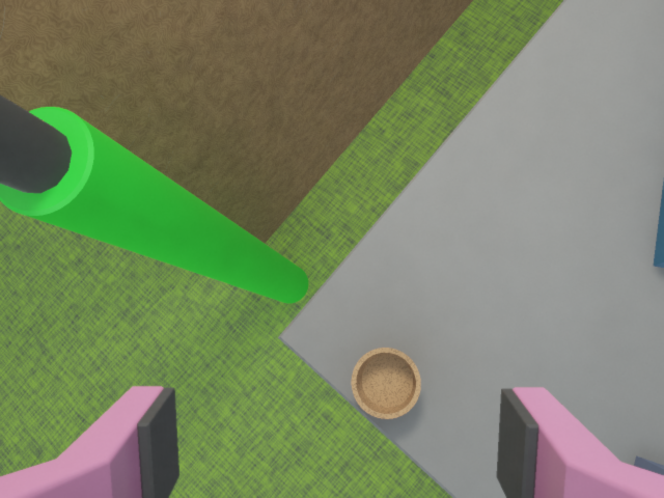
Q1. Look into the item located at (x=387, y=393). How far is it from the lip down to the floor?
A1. roughly 0.7 inches

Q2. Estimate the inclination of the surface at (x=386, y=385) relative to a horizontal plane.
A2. roughly 0 degrees

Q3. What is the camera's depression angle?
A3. roughly 76 degrees

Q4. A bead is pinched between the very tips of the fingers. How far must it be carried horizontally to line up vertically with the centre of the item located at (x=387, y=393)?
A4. roughly 0.2 inches

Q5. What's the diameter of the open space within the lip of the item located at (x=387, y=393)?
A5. roughly 1.5 inches

